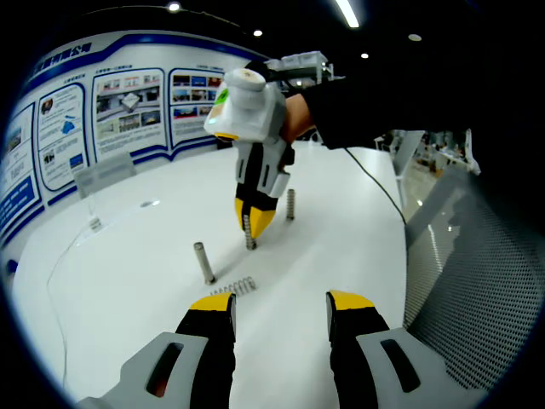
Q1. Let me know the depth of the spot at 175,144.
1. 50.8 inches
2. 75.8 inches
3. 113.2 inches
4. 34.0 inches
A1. 2. 75.8 inches

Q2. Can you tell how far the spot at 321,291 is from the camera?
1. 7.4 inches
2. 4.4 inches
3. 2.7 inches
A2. 1. 7.4 inches

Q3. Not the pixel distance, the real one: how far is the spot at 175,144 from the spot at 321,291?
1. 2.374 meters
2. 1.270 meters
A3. 1. 2.374 meters

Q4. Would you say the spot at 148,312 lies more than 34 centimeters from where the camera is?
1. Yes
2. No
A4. 2. No

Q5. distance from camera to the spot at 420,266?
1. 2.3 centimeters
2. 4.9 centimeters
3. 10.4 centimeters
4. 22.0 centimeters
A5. 4. 22.0 centimeters

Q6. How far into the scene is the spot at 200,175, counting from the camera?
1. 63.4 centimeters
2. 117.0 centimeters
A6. 1. 63.4 centimeters

